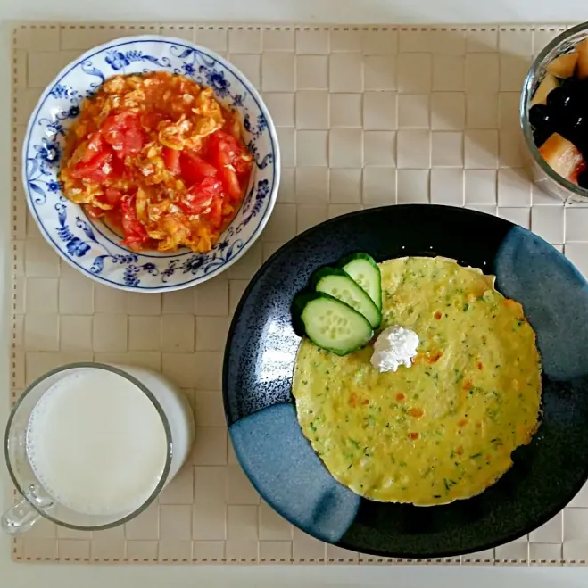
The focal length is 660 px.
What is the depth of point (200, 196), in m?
0.370
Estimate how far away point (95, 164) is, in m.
0.371
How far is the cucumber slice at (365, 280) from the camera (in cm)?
37.1
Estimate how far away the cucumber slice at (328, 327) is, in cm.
36.9
